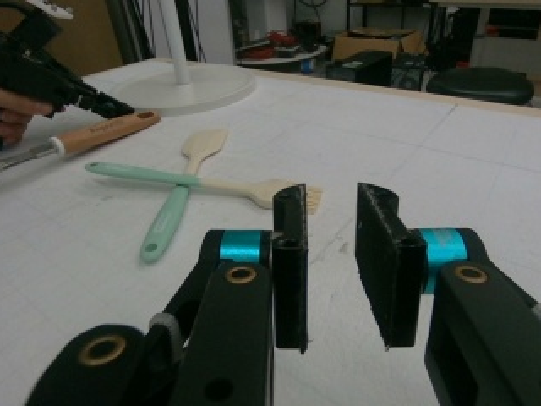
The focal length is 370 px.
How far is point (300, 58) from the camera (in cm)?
293.0
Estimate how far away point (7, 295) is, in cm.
21.5
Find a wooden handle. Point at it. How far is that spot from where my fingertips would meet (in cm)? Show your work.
Where the fingertips would meet: at (323, 223), depth ≈ 11.2 cm
Wooden handle: at (83, 139), depth ≈ 36.7 cm
Ahead = object depth − fingertip depth = 36.7 − 11.2 = 25.5 cm
Right of the fingertips ≈ -22.1 cm
Down from the fingertips ≈ -6.9 cm
Straight-line distance = √(ahead² + right² + down²) = √(25.5² + (-22.1)² + (-6.9)²) = 34.4 cm
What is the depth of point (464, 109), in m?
0.42
